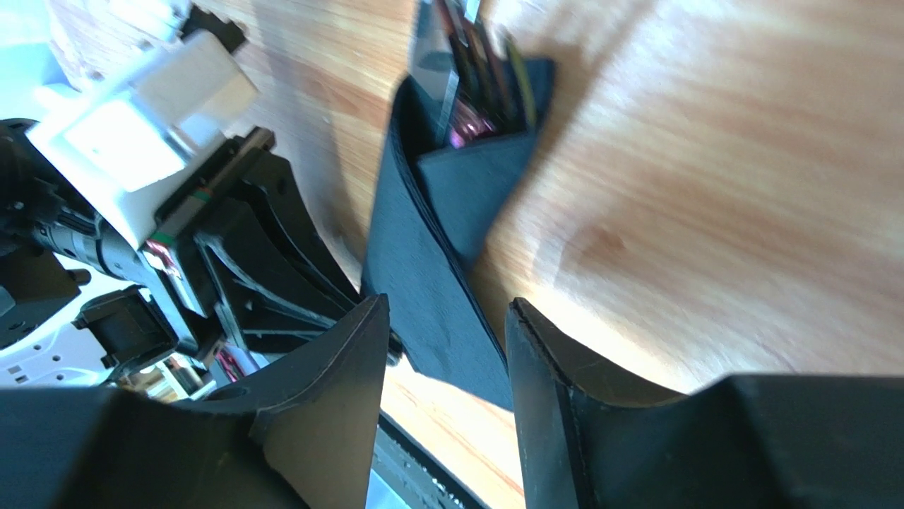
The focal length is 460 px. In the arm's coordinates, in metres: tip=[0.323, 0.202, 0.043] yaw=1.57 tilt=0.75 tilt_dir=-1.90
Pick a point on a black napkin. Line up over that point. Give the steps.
Black napkin: at (443, 186)
Where the gripper would land: (501, 259)
Gap right in the image ~ -0.020 m
Gap up in the image ~ 0.027 m
Image right, in the arm's axes = (cos(yaw), sin(yaw)) = (cos(1.57), sin(1.57)) = (0.001, 1.000)
Image up, in the arm's axes = (-sin(yaw), cos(yaw)) = (-1.000, 0.001)
Move = gap right * image right + gap up * image up = -0.020 * (0.001, 1.000) + 0.027 * (-1.000, 0.001) = (-0.027, -0.020) m
Target = tip + move = (0.323, 0.202) + (-0.027, -0.020) = (0.296, 0.182) m
Distance to move = sqrt((-0.027)**2 + (-0.020)**2) = 0.034 m
Lined up already (within 0.02 m)? 0.034 >= 0.02, so no
